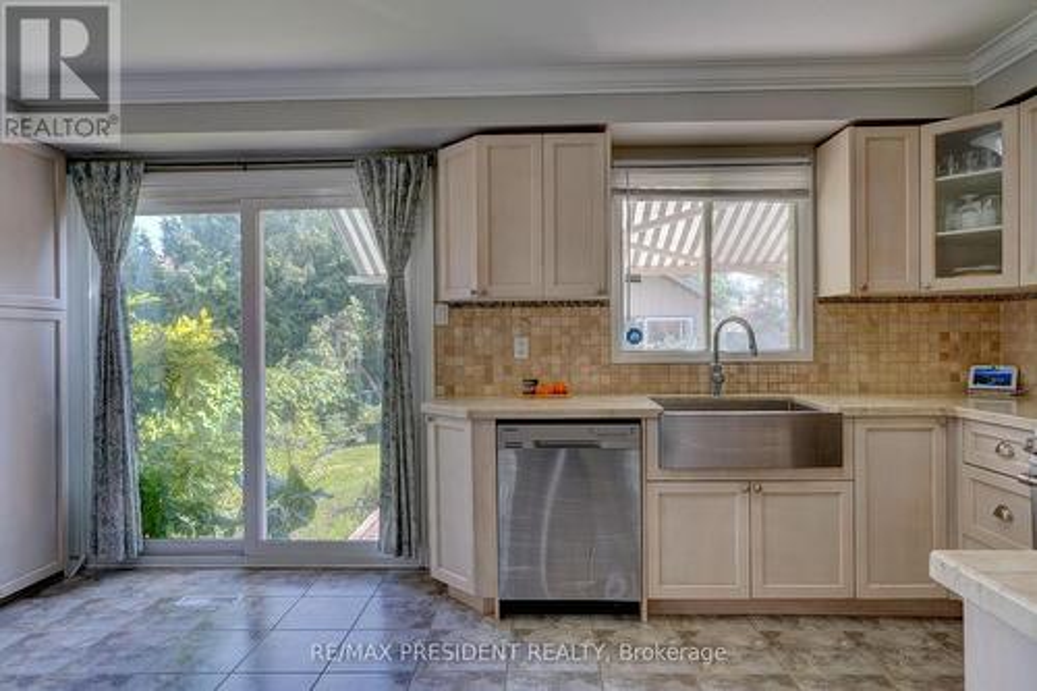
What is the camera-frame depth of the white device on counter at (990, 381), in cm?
315.9
